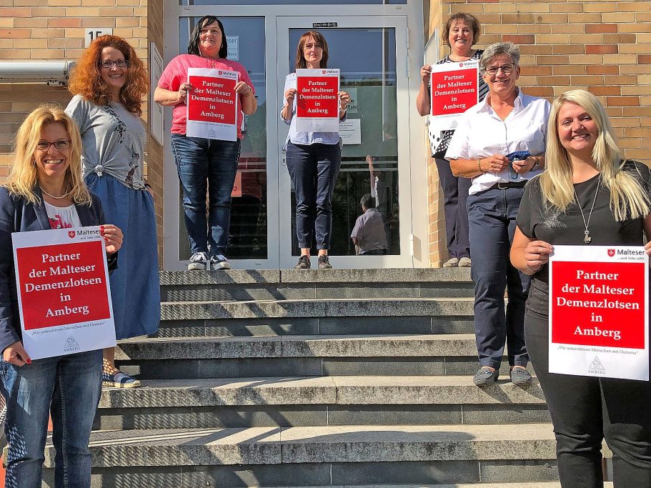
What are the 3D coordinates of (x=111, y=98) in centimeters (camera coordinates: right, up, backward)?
(-120, 81, -383)

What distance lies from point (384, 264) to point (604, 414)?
174 inches

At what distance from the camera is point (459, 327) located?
466 centimetres

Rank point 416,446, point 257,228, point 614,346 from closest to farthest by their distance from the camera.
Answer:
point 614,346
point 416,446
point 257,228

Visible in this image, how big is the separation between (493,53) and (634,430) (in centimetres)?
219

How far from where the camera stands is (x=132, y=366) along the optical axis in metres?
4.17

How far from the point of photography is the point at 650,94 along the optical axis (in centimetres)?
585

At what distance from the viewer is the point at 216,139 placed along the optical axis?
4.90 m

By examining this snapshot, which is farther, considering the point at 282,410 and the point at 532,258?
the point at 282,410

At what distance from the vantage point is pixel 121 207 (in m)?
3.83

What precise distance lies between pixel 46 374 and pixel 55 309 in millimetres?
245

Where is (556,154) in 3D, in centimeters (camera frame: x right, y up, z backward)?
(84, 33, -248)

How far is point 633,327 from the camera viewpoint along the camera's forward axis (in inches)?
88.6

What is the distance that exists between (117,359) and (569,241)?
2861 mm

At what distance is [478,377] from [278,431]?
1.12m

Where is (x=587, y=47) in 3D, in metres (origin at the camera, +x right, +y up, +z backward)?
(2.29, 1.71, -5.93)

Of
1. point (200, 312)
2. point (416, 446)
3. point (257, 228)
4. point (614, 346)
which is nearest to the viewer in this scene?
point (614, 346)

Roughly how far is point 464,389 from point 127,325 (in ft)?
6.33

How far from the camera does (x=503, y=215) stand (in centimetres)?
363

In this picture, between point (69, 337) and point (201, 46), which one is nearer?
point (69, 337)

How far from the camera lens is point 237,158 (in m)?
5.08

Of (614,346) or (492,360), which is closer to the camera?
(614,346)

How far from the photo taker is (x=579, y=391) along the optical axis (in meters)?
2.35
